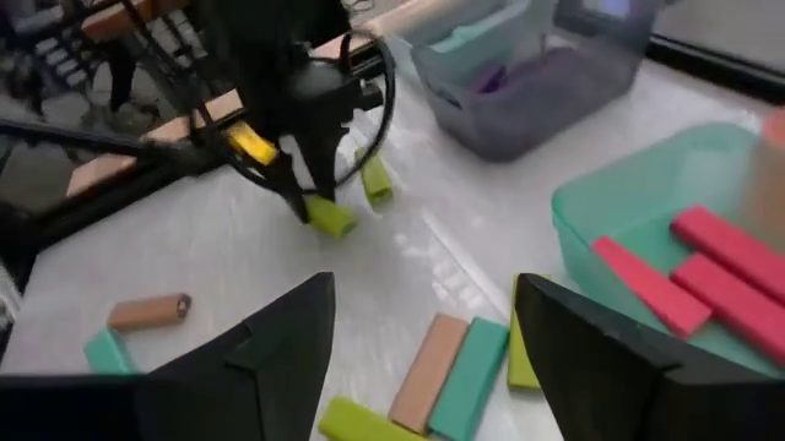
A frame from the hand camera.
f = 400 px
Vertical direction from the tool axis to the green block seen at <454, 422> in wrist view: Down
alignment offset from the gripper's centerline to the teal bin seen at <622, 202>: Right by 16.1 cm, then down by 3.5 cm
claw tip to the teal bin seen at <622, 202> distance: 24.7 cm
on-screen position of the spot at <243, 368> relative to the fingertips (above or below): Below
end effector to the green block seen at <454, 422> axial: 7.9 cm
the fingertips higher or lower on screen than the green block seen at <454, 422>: Higher
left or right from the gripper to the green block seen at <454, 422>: Right
